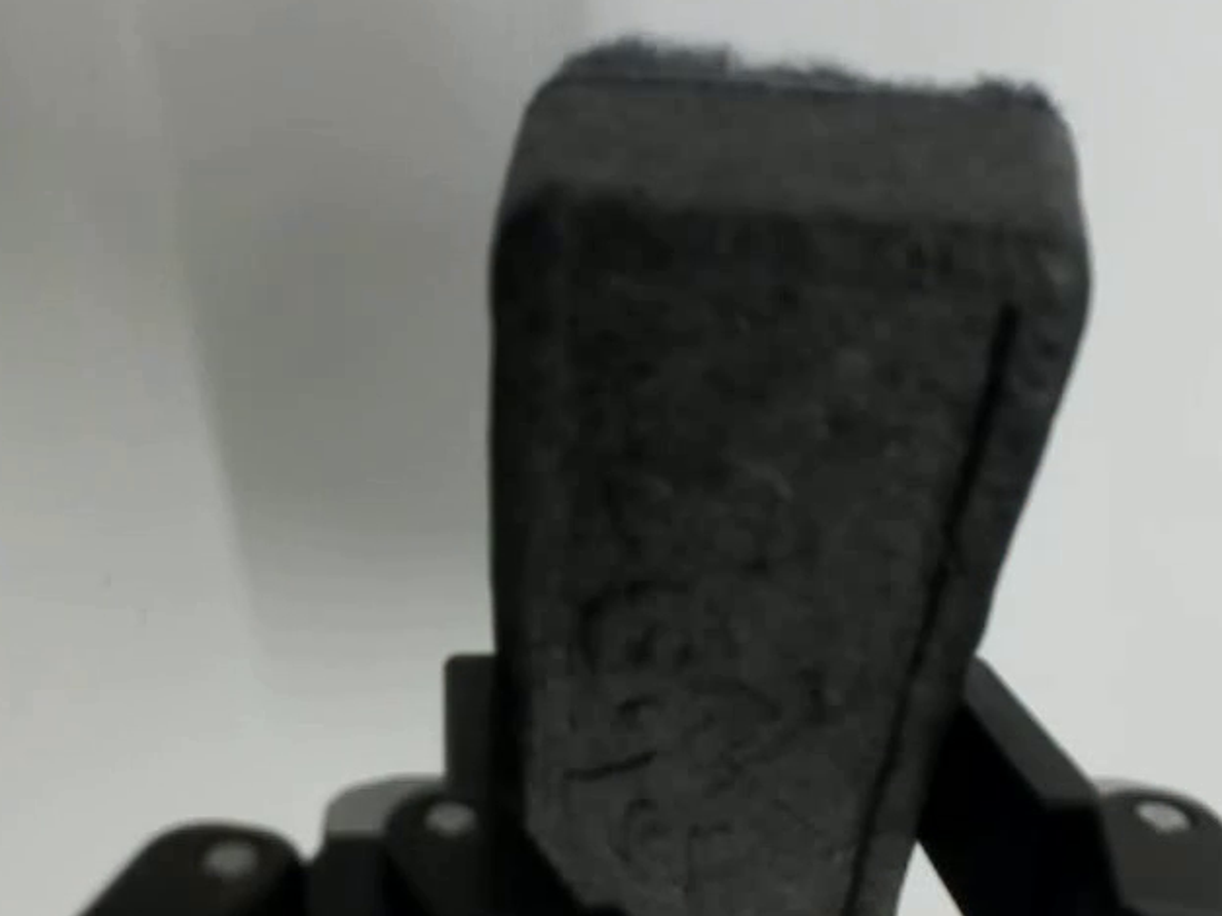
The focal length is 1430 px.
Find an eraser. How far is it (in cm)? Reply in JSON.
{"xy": [780, 466], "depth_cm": 13.3}
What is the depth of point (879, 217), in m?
0.119
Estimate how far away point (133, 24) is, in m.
0.235
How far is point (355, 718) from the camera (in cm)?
30.3
